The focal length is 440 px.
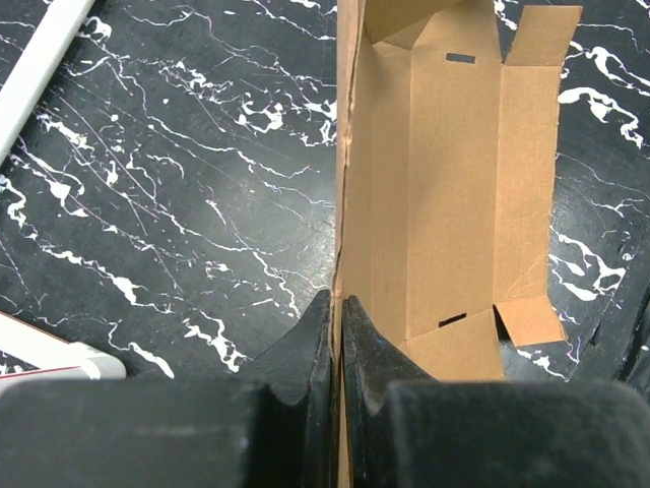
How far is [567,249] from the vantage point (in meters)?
0.346

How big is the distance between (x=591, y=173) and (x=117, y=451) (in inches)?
16.05

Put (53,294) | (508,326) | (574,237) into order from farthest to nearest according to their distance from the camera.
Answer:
(53,294), (574,237), (508,326)

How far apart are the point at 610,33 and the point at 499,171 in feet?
0.661

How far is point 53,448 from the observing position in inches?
1.21

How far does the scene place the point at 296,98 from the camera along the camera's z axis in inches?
15.39

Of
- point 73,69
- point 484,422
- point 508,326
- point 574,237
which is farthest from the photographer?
point 73,69

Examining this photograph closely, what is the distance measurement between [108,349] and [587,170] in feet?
1.395

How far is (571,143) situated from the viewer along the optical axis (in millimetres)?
360

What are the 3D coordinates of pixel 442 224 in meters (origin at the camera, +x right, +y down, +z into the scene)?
(0.076, -0.013, 0.279)

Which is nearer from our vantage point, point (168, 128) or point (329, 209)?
point (329, 209)

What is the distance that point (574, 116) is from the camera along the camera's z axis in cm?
36.4

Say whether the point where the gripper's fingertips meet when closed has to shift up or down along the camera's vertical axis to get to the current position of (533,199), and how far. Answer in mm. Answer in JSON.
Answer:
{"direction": "up", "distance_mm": 51}

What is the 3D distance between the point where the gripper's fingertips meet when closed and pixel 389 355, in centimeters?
6.1

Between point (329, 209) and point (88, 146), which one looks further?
point (88, 146)

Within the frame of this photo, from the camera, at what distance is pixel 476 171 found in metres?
0.292

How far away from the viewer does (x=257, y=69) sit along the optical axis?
39.9 cm

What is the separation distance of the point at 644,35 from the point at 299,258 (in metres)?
0.360

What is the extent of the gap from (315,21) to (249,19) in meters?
0.062

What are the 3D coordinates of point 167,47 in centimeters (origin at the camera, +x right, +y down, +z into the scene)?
(-14.6, -18.2, 41.2)

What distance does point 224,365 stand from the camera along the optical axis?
1.170 feet

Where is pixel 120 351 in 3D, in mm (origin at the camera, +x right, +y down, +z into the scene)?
(-168, 88, 367)

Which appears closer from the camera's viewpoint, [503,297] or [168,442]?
[168,442]

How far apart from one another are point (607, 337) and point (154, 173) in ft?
1.312

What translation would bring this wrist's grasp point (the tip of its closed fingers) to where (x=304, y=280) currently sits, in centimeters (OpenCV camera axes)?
(-2.1, 1.1, 21.3)

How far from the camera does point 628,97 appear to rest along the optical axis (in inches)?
14.25

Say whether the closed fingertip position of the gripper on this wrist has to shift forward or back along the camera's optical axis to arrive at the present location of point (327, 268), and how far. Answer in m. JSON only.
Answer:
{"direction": "forward", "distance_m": 0.214}
